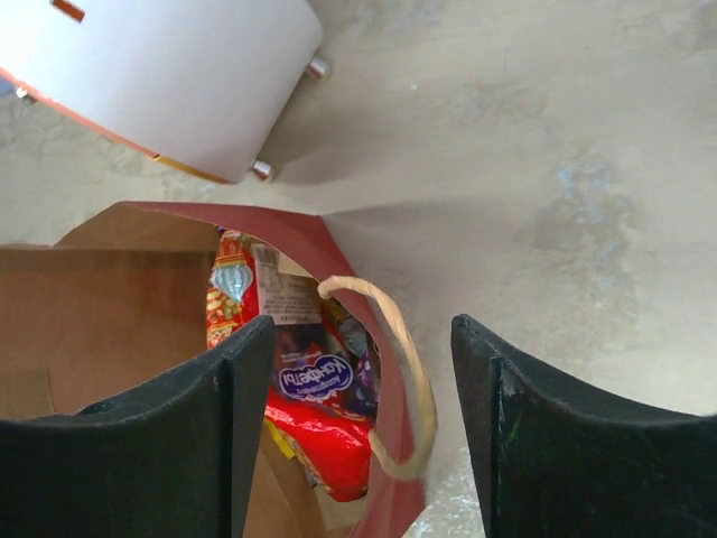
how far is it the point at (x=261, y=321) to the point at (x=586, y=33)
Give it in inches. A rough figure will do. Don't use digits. sixteen inches
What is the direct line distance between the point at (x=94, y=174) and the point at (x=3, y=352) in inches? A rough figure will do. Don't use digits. sixteen inches
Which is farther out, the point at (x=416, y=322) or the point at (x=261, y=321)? the point at (x=416, y=322)
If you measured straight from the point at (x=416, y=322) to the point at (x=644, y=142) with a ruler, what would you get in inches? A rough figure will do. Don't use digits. ten inches
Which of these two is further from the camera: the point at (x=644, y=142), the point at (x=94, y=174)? the point at (x=94, y=174)
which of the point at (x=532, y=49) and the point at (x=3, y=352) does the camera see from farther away the point at (x=532, y=49)
